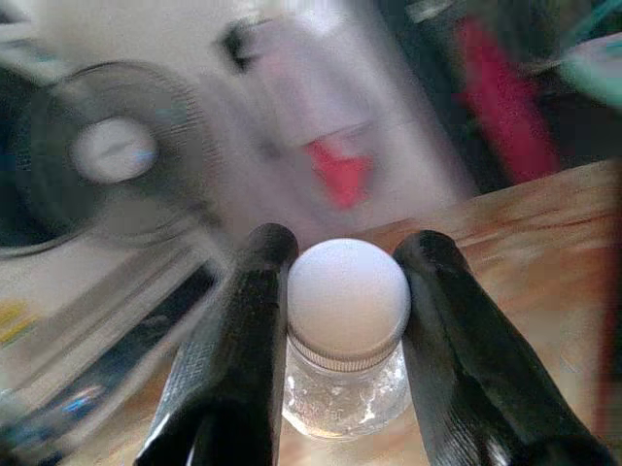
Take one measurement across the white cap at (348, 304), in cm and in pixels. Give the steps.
True size ~ 2.9 cm
Edges: (348, 239), (348, 371)
Size in pixels = 371 - 239 = 132 px
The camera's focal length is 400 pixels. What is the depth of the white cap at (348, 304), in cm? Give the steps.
Depth = focal length * true size / size in pixels = 400 * 2.9 / 132 = 8.8 cm
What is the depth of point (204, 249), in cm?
88.0
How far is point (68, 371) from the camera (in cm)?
88.7
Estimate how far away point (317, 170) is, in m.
0.889
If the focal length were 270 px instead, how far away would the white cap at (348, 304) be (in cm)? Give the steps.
Depth = focal length * true size / size in pixels = 270 * 2.9 / 132 = 5.9 cm
